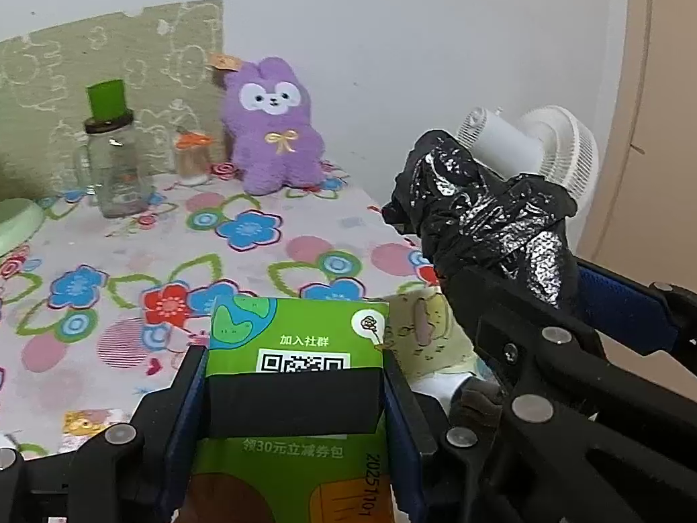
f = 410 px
> Compared with panning right, does panning the camera left carry less or more chance of the green cap at [109, 94] blocking the middle of the view?
more
> Someone faces the lens and wants the green cap at [109, 94]. Starting from the purple plush bunny, which way should they reach, their left or right?
right
